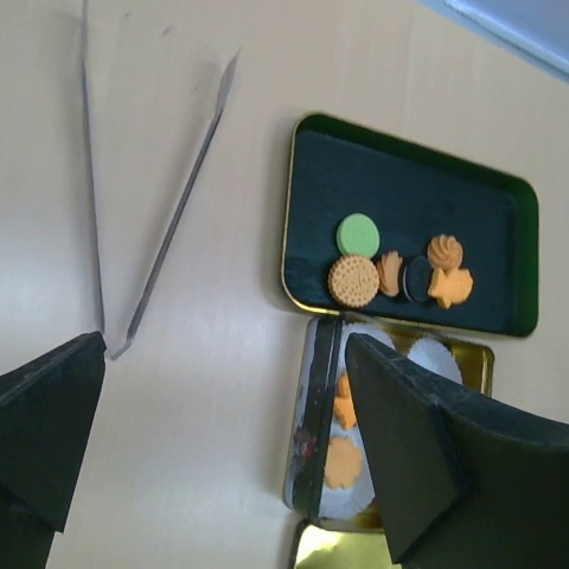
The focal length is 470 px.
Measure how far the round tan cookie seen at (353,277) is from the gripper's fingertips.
approximately 29.2 cm
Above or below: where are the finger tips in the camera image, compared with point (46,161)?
below
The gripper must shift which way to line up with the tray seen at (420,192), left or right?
right
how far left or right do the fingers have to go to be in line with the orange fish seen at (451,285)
right: 21.2 cm
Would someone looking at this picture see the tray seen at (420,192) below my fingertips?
no
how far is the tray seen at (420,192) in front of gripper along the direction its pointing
approximately 30.1 cm
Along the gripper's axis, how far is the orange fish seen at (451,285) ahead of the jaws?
approximately 20.8 cm
